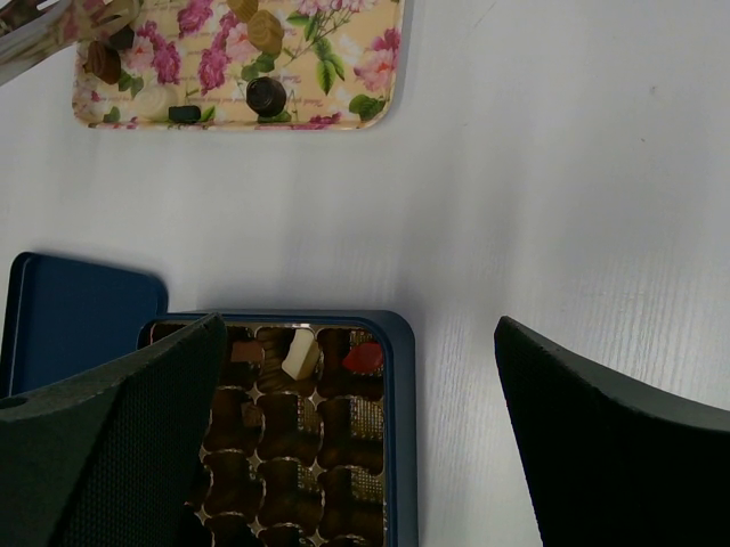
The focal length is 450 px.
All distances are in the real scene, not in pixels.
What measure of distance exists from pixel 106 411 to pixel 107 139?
1.274 ft

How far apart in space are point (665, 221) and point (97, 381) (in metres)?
0.281

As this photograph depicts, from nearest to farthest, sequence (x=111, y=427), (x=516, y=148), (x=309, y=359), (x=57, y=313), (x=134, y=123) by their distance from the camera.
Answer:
1. (x=111, y=427)
2. (x=516, y=148)
3. (x=309, y=359)
4. (x=134, y=123)
5. (x=57, y=313)

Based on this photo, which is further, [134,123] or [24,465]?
[134,123]

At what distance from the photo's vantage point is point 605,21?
0.262 meters

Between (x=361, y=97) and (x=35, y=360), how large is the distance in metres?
0.394

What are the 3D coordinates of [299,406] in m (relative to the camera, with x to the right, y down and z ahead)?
(-0.048, 0.095, 0.317)

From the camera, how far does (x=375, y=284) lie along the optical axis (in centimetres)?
30.9

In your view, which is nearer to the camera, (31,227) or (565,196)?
(565,196)

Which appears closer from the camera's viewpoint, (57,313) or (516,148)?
(516,148)

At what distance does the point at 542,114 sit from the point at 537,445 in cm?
22.3

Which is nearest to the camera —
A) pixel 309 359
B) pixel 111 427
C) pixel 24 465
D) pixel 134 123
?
pixel 24 465

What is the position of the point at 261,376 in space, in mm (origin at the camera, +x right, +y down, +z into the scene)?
(-68, 67, 290)

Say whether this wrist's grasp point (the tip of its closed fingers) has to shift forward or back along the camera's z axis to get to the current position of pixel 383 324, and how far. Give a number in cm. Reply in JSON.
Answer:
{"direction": "forward", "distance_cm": 11.5}

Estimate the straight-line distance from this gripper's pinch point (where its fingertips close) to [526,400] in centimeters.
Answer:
5.7

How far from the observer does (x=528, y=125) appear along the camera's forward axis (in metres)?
0.276

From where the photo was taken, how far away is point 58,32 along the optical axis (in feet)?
1.031

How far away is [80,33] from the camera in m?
0.335

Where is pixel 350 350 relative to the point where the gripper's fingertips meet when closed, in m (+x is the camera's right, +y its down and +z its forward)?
(-0.008, 0.034, 0.150)

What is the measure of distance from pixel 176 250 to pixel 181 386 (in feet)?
0.918

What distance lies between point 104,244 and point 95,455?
371mm

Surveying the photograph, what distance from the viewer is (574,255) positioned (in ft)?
0.877

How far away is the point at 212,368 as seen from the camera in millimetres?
137

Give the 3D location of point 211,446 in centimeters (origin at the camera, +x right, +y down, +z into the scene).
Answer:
(-10.4, 11.6, 29.8)

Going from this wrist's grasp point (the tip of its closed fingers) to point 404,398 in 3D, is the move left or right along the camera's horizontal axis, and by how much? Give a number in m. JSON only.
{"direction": "right", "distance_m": 0.025}

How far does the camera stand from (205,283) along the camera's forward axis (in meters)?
0.357

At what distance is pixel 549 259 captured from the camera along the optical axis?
0.892 feet
